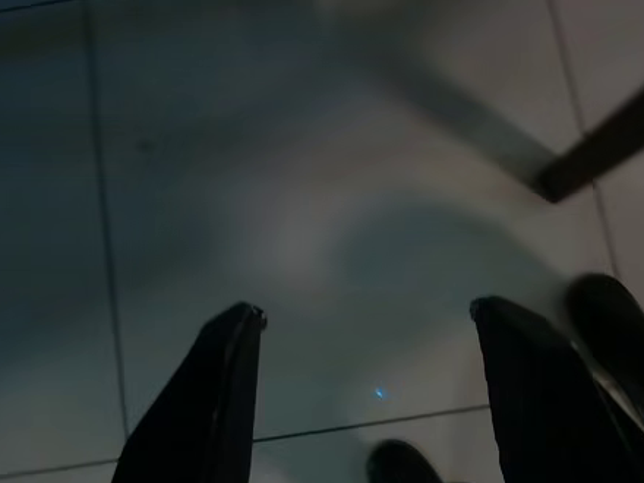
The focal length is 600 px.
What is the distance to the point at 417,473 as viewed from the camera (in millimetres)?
551

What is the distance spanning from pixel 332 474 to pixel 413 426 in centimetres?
9.6

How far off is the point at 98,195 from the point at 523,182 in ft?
1.643

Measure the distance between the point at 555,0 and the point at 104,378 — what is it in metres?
0.704

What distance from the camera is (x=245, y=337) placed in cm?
9.4

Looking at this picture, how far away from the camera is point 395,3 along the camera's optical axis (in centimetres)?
79.0

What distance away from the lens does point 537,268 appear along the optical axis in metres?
0.646

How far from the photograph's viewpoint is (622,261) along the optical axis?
64.4 centimetres

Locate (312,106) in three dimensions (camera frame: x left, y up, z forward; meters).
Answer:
(0.012, 0.176, 0.783)

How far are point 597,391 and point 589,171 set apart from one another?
1.776 ft

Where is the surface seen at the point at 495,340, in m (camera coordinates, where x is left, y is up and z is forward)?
(-0.029, -0.017, 0.100)

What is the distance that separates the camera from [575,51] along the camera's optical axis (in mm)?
718

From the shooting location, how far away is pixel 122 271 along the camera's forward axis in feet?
2.290

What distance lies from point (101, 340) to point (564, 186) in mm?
539

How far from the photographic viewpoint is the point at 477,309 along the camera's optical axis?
0.373 feet

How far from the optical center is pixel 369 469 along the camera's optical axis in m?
0.593

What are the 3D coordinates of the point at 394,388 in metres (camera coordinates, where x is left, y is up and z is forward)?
(-0.076, -0.155, 0.623)
